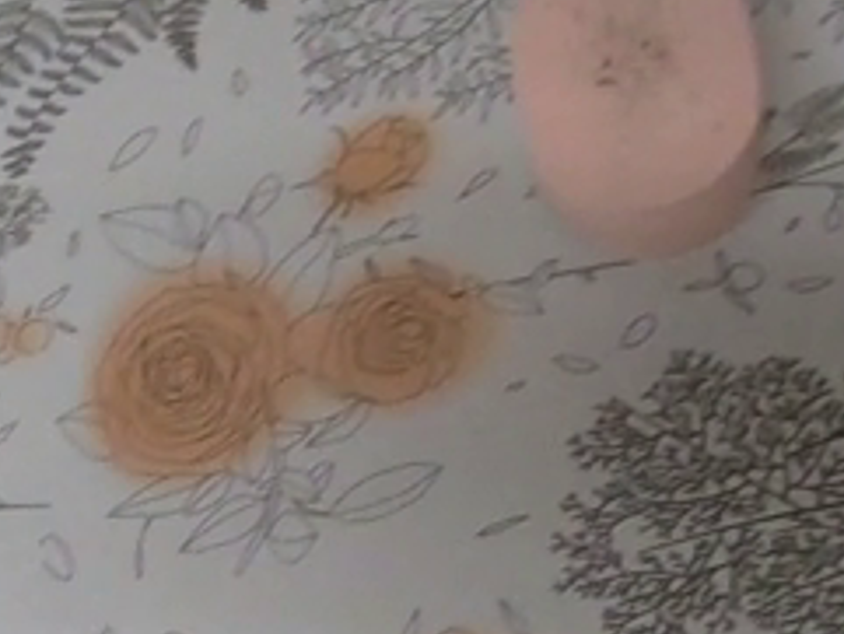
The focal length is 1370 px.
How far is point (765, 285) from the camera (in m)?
0.237
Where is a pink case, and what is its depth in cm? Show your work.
Pixel: (639, 82)
Edges: (515, 109), (760, 68)
Apparent size = √((760 − 515)² + (109 − 68)²) = 248 px
Real size ≈ 4.1 cm
Depth = focal length × real size / apparent size = 1370 × 4.1 / 248 = 22.6 cm
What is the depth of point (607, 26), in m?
0.233
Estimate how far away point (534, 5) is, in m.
0.242
